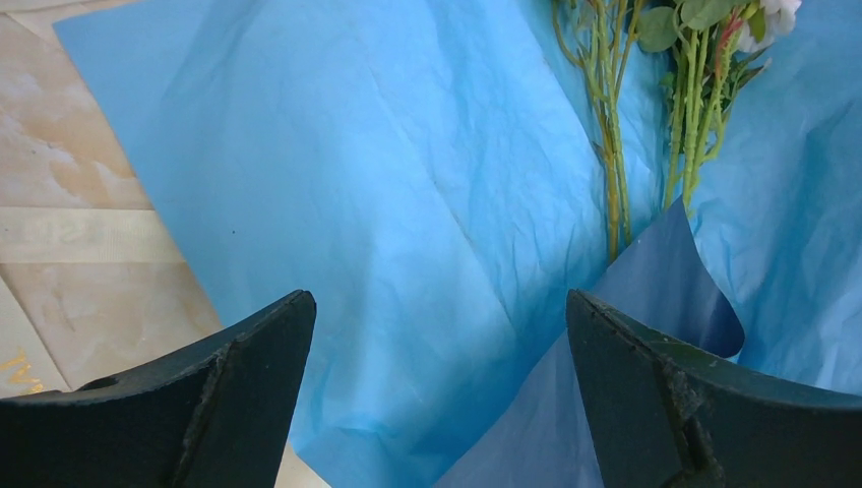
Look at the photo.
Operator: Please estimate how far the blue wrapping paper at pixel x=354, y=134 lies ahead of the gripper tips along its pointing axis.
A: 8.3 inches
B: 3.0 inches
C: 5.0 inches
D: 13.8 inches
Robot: C
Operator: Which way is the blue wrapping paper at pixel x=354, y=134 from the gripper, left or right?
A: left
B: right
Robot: A
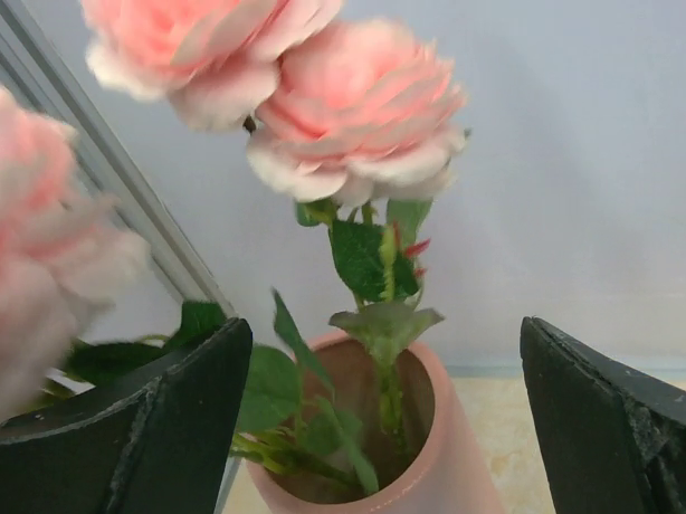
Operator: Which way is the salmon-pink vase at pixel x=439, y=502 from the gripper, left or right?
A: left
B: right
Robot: B
